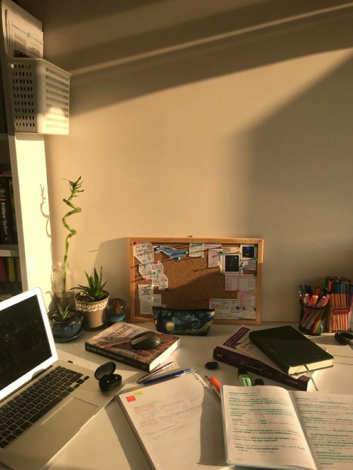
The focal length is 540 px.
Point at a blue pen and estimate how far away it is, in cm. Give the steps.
Location: (168, 376)
Opposite edges: (142, 383), (195, 368)
Size in pixels = √((195 − 142)² + (383 − 368)²) = 55 px
Physical size ≈ 12.6 cm
Distance from the camera = focal length × physical size ÷ size in pixels = 540 × 12.6 ÷ 55 = 123.7 cm
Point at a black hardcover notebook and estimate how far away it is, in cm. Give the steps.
Location: (291, 349)
Opposite edges: (250, 333), (331, 364)
Size in pixels = √((331 − 250)² + (364 − 333)²) = 87 px
Physical size ≈ 20.6 cm
Distance from the camera = focal length × physical size ÷ size in pixels = 540 × 20.6 ÷ 87 = 127.9 cm
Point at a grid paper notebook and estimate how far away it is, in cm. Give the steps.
Location: (177, 423)
Opposite edges: (136, 389), (228, 467)
Size in pixels = √((228 − 136)² + (467 − 389)²) = 121 px
Physical size ≈ 24.1 cm
Distance from the camera = focal length × physical size ÷ size in pixels = 540 × 24.1 ÷ 121 = 107.6 cm
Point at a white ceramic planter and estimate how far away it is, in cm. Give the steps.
Location: (92, 312)
Opposite edges: (76, 293), (103, 326)
Size in pixels = √((103 − 76)² + (326 − 293)²) = 43 px
Physical size ≈ 11.3 cm
Distance from the camera = focal length × physical size ÷ size in pixels = 540 × 11.3 ÷ 43 = 141.9 cm
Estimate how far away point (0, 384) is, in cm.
113.0
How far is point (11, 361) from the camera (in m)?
1.162
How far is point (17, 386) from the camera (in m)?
1.158
